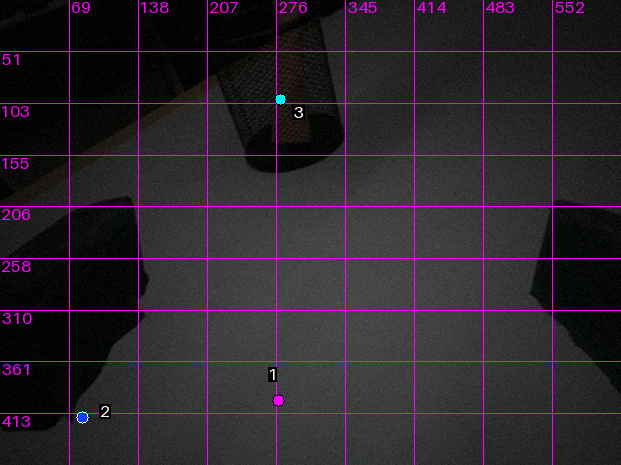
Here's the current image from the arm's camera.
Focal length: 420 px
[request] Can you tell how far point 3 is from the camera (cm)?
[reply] 28.8cm
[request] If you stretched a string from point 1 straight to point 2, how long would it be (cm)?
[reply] 9.5cm
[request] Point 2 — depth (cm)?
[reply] 19.4cm
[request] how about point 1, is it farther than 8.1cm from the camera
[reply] Yes
